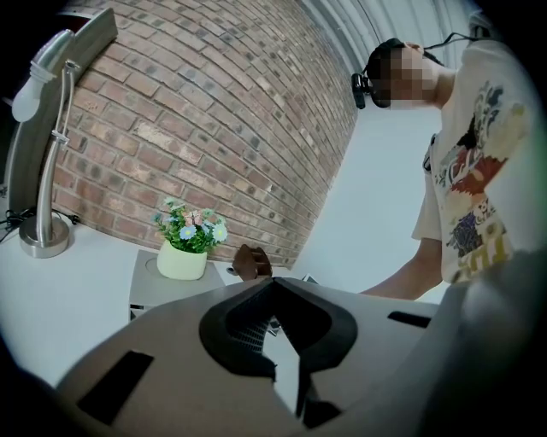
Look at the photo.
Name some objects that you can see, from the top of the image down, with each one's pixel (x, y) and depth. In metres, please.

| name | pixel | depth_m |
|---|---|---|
| potted flower plant | [189, 235] | 0.236 |
| brown object | [249, 264] | 0.493 |

